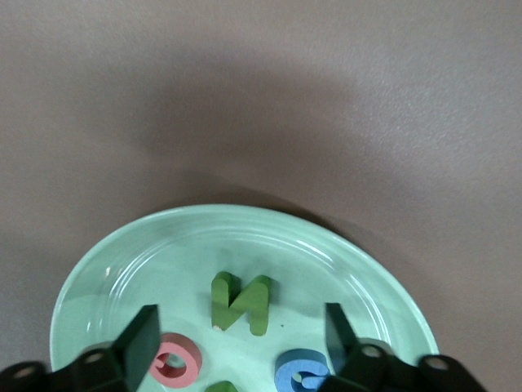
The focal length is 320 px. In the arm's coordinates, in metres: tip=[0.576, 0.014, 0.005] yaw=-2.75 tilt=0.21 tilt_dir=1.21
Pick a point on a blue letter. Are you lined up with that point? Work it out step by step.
Blue letter: pixel (299, 372)
Where the gripper would land: (241, 312)
Error right in the image ≈ 0.030 m
Error up in the image ≈ -0.040 m
Image right, in the arm's axes = (cos(yaw), sin(yaw)) = (cos(-2.75), sin(-2.75)) = (-0.924, -0.382)
Image up, in the arm's axes = (-sin(yaw), cos(yaw)) = (0.382, -0.924)
Move = error right × image right + error up × image up = 0.030 × (-0.924, -0.382) + (-0.040) × (0.382, -0.924) = (-0.043, 0.026) m
Target = tip + move = (0.576, 0.014) + (-0.043, 0.026) = (0.533, 0.040) m
Length of the move = √((-0.043)² + 0.026²) = 0.050 m
Lined up (within 0.02 m)? 0.050 ≥ 0.02, so no
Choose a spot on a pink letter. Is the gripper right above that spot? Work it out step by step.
Pink letter: pixel (178, 358)
Where the gripper would land: (241, 312)
Error right in the image ≈ -0.040 m
Error up in the image ≈ -0.037 m
Image right, in the arm's axes = (cos(yaw), sin(yaw)) = (cos(-2.75), sin(-2.75)) = (-0.924, -0.382)
Image up, in the arm's axes = (-sin(yaw), cos(yaw)) = (0.382, -0.924)
Move = error right × image right + error up × image up = -0.040 × (-0.924, -0.382) + (-0.037) × (0.382, -0.924) = (0.023, 0.049) m
Target = tip + move = (0.576, 0.014) + (0.023, 0.049) = (0.599, 0.063) m
Length of the move = √(0.023² + 0.049²) = 0.054 m
Lined up (within 0.02 m)? 0.054 ≥ 0.02, so no
